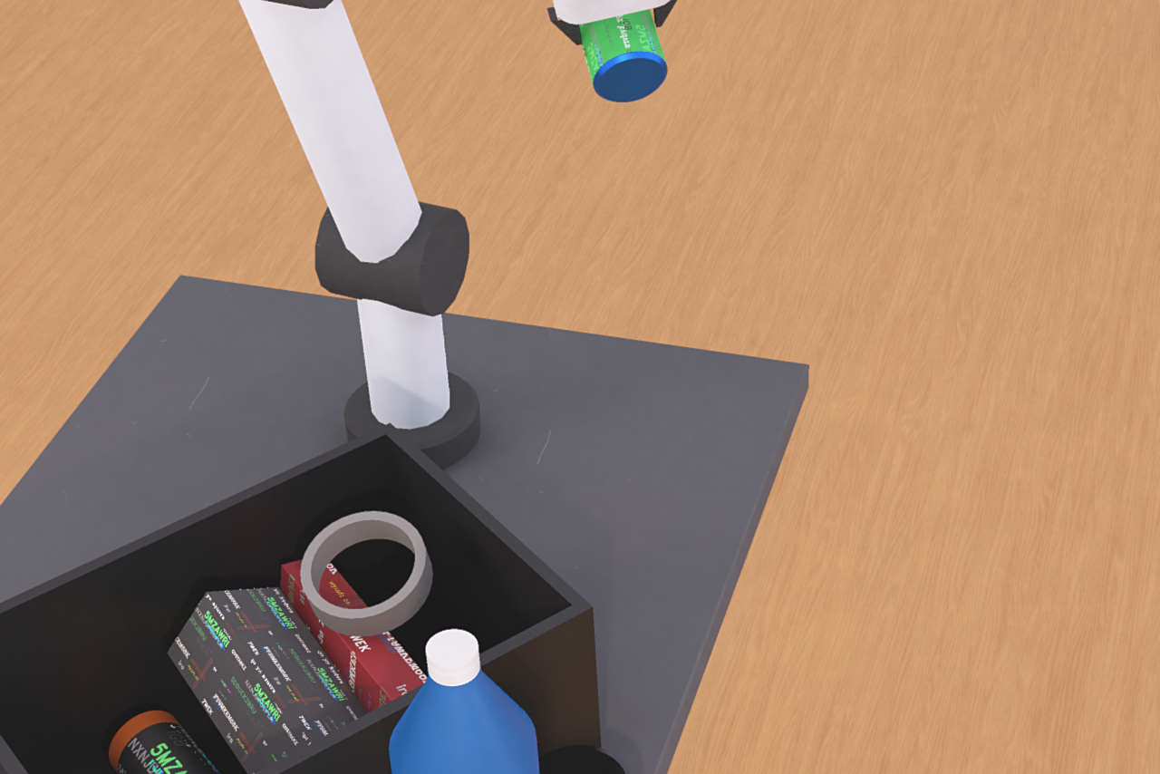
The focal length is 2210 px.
<question>depth from camera for the can at (623,56)
A: 6.9 ft
B: 1.2 ft
C: 3.8 ft
D: 2.1 ft</question>
<answer>A</answer>
<question>depth from camera for the surface at (83,324)
A: 11.9 ft
B: 6.8 ft</question>
<answer>A</answer>
<question>depth from camera for the surface at (550,706)
A: 8.5 ft
B: 24.8 ft
C: 5.0 ft
D: 14.5 ft</question>
<answer>C</answer>
